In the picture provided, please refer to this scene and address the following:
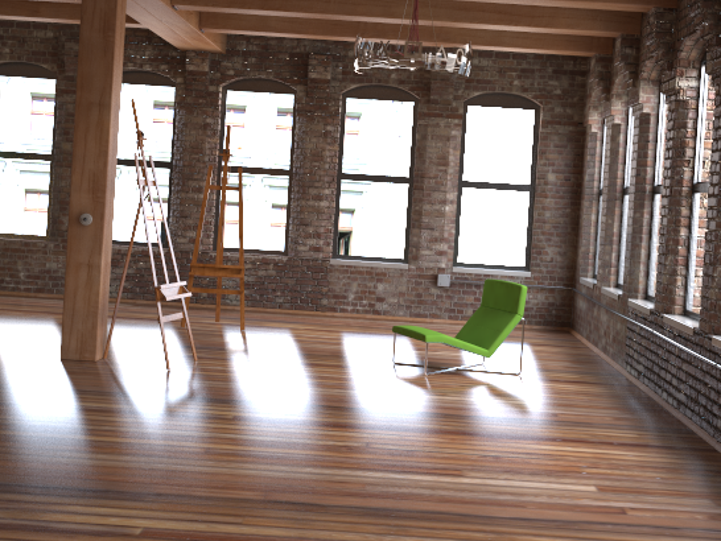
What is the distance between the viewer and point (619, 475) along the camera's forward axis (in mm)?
6522

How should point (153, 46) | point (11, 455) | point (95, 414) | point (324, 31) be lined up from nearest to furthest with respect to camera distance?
point (11, 455), point (95, 414), point (324, 31), point (153, 46)

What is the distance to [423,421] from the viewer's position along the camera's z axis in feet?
25.5

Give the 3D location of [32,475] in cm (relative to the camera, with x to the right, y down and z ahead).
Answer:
(-159, 99, 579)

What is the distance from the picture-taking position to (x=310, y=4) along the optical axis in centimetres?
1072

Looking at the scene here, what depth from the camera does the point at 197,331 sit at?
11864 mm

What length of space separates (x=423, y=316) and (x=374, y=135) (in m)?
2.29

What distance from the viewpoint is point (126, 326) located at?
11.9m

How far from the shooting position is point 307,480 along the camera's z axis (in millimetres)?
5994

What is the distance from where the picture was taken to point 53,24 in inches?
557

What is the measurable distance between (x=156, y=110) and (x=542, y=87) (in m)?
4.72

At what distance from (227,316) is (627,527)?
854 centimetres

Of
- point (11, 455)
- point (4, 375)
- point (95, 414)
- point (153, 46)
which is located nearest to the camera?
point (11, 455)

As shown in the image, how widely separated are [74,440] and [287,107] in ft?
27.2

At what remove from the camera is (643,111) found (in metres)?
10.6

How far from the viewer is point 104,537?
15.9 feet

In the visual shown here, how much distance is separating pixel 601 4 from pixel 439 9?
6.22ft

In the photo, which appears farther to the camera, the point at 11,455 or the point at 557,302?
the point at 557,302

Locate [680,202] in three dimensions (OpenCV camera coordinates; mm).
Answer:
(2527, -537, 9142)

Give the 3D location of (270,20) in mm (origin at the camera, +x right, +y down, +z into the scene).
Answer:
(-948, -2626, 12201)

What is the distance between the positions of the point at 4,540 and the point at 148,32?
33.6ft

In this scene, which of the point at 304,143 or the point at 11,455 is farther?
the point at 304,143
